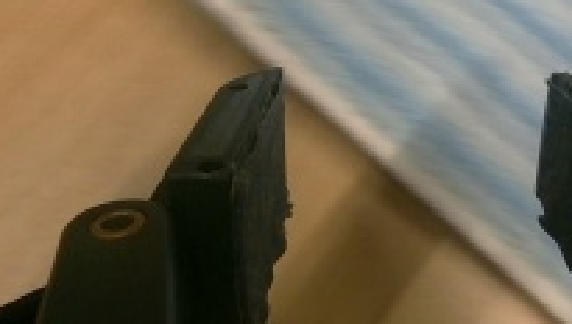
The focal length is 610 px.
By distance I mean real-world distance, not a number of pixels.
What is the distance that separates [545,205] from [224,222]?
5.2cm

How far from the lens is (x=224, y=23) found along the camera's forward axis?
15.1cm

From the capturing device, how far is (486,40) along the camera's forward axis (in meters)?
0.145

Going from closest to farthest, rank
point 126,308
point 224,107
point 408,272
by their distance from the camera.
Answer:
point 126,308 → point 224,107 → point 408,272

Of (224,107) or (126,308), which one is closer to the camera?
(126,308)

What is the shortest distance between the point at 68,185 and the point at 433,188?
84 mm

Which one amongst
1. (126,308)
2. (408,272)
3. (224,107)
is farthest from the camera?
(408,272)

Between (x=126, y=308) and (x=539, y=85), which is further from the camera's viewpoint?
(x=539, y=85)

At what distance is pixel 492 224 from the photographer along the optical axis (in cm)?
13.6

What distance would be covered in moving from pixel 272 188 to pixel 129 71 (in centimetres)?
7.4

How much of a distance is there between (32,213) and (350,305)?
0.243ft

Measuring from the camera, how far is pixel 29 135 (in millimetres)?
148

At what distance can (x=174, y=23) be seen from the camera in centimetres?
15.2

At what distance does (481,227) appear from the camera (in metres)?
0.136

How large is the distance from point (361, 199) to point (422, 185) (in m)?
0.015

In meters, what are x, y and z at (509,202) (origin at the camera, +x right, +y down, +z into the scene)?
(0.052, 0.009, 0.137)

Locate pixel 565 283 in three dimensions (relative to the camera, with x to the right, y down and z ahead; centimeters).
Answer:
(6.3, 2.7, 13.3)

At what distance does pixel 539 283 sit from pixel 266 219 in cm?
7.8

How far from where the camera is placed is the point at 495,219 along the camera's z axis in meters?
0.136

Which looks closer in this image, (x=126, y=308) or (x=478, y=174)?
(x=126, y=308)

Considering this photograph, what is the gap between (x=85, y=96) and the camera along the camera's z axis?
5.88 inches

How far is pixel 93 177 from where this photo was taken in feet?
0.477

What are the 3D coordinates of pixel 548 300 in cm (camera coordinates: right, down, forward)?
(5.9, 3.1, 13.2)
